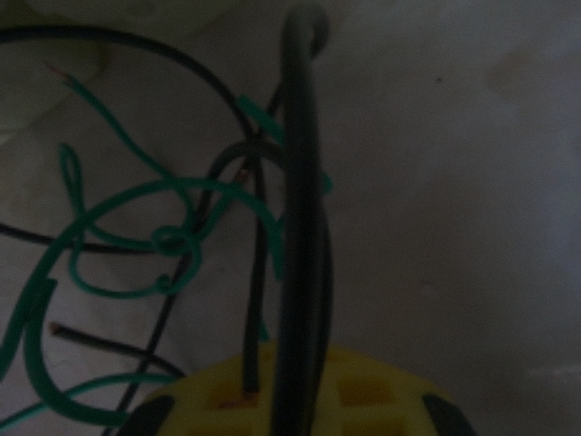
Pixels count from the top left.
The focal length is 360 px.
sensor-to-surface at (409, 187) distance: 9.6 centimetres
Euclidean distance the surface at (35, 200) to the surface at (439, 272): 15.6 centimetres
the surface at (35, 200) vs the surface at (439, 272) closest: the surface at (439, 272)
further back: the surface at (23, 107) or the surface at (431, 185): the surface at (23, 107)
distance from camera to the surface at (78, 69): 11.5 centimetres
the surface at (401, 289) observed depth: 9.9 centimetres
